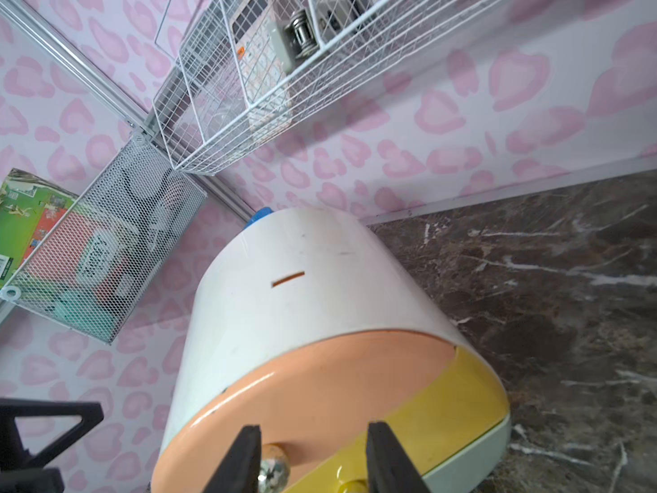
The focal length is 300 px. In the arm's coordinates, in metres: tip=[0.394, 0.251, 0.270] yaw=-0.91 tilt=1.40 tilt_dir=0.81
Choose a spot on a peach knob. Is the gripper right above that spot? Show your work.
Peach knob: at (273, 461)
Going straight down, the gripper lands: below the picture
Offset right in the picture ≈ -0.062 m
Offset up in the picture ≈ 0.021 m
Picture right, in the arm's axes = (cos(yaw), sin(yaw)) = (cos(-0.91), sin(-0.91)) = (0.614, -0.790)
Picture up, in the arm's axes = (-sin(yaw), cos(yaw)) = (0.790, 0.614)
Move = offset right · picture right + offset up · picture up = -0.062 · (0.614, -0.790) + 0.021 · (0.790, 0.614) = (-0.021, 0.062) m
New position = tip + move = (0.394, 0.251) + (-0.021, 0.062) = (0.373, 0.313) m
Distance to move = √((-0.021)² + 0.062²) = 0.065 m
Lined up (within 0.02 m)? 0.065 ≥ 0.02, so no
